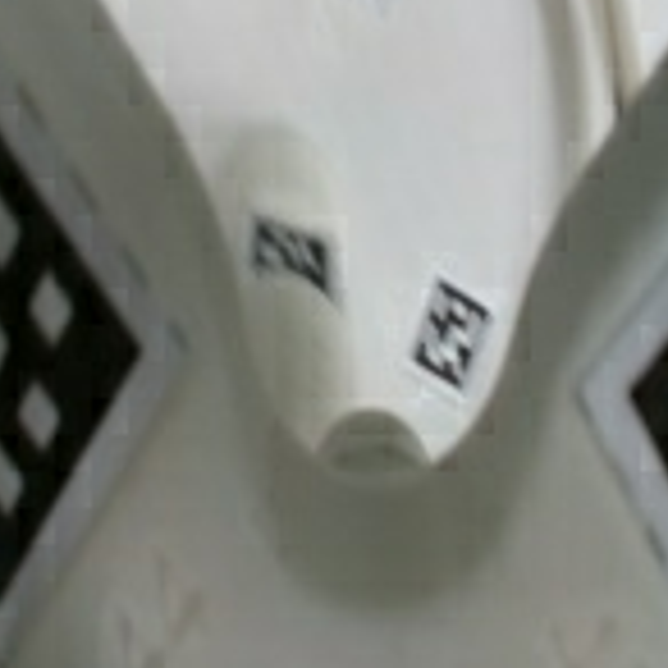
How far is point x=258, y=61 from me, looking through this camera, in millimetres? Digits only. 215
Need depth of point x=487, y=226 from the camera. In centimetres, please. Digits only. 23.6
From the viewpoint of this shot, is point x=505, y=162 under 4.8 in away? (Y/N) N
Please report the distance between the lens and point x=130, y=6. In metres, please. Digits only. 0.208
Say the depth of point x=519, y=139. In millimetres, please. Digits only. 228
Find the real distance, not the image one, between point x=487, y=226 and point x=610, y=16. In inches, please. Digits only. 2.0
